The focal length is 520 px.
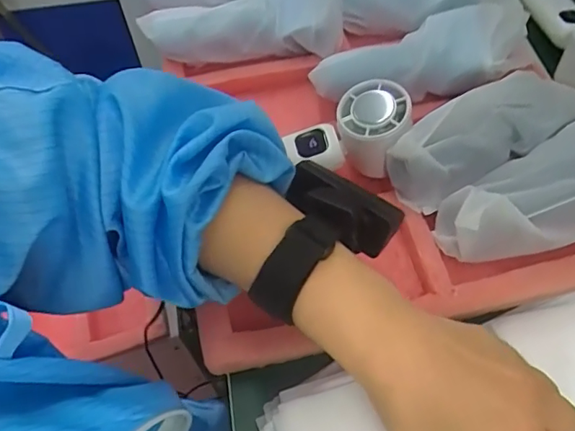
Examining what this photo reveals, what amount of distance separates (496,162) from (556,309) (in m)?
0.116

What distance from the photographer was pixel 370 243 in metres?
0.309

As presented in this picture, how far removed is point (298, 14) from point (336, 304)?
30.0 centimetres

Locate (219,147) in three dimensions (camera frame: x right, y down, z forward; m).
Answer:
(-0.034, -0.034, 0.263)

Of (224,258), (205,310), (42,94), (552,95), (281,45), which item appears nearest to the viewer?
(42,94)

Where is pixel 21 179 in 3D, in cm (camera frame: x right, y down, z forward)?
(-11.2, -1.5, 22.2)

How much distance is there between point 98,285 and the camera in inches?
11.75

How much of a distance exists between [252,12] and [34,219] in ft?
0.987

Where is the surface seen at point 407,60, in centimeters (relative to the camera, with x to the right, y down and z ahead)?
(9.9, -12.8, 42.4)

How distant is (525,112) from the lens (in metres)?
0.383

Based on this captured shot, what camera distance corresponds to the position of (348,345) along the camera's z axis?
0.825 feet

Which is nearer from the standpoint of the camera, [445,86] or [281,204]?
[281,204]

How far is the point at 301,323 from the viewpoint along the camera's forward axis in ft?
0.848

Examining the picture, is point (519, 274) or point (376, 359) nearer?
point (376, 359)

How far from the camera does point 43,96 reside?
9.63 inches

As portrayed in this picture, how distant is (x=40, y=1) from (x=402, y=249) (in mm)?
590

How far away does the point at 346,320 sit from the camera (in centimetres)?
25.1

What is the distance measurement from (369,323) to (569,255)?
196 millimetres

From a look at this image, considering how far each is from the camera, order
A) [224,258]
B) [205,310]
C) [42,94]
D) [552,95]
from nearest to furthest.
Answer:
[42,94], [224,258], [205,310], [552,95]

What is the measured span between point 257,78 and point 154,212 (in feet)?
0.802

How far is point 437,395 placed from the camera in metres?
0.249

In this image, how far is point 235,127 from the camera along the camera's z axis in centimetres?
27.3

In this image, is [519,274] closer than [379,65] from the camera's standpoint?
Yes
